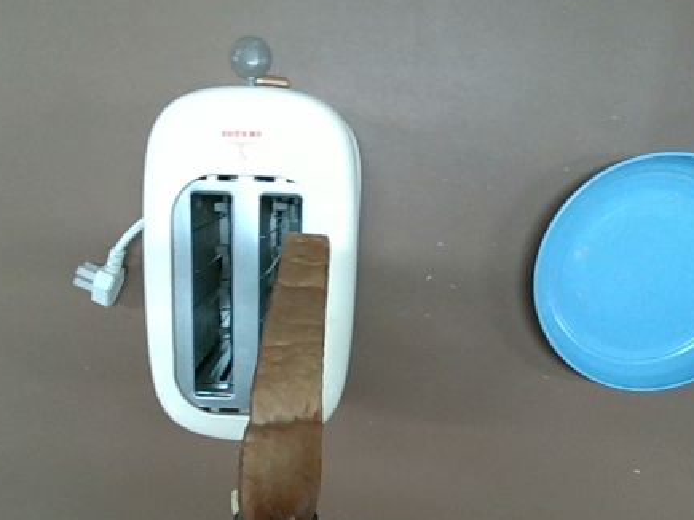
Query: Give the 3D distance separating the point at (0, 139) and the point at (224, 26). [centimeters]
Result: 21.2
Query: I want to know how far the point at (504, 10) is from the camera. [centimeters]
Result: 50.4
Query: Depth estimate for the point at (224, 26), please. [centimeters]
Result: 50.3
